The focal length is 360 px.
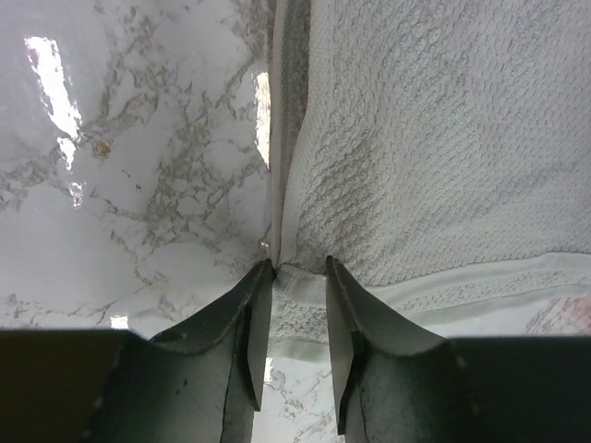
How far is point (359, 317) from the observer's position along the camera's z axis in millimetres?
88

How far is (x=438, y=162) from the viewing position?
6.01 inches

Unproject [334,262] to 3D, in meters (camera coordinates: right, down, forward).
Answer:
(0.013, 0.015, 0.139)

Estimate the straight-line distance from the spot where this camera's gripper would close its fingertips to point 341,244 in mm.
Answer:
22

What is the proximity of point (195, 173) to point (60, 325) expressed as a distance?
7.5 cm

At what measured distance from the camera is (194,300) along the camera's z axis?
0.146 m

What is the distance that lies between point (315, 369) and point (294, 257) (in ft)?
0.268

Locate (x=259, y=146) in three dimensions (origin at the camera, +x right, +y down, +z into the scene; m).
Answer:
(-0.014, -0.027, 0.125)

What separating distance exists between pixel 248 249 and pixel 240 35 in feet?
0.250

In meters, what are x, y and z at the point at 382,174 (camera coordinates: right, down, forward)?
(0.033, -0.019, 0.145)

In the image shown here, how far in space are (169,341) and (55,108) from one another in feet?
0.246

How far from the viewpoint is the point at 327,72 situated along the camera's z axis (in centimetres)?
11.8

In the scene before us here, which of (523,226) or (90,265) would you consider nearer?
(90,265)

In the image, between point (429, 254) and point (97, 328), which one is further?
point (429, 254)

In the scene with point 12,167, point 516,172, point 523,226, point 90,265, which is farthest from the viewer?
point 523,226

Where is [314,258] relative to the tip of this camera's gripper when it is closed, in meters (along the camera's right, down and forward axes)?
(0.007, -0.003, 0.006)

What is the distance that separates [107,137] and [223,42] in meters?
0.045

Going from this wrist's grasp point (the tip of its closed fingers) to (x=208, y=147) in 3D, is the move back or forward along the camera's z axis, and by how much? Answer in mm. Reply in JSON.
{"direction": "back", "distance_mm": 30}

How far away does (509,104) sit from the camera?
0.492 feet

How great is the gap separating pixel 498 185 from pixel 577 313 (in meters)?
0.199

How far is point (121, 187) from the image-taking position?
0.377 ft

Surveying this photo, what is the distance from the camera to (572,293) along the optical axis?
252 mm

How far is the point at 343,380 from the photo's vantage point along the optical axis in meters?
0.091

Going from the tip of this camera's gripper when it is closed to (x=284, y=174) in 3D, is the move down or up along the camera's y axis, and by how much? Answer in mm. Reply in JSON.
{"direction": "up", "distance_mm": 36}

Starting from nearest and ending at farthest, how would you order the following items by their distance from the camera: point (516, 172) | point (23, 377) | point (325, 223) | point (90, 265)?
1. point (23, 377)
2. point (90, 265)
3. point (325, 223)
4. point (516, 172)

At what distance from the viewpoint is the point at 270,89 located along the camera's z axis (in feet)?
0.384

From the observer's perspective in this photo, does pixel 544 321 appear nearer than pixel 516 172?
No
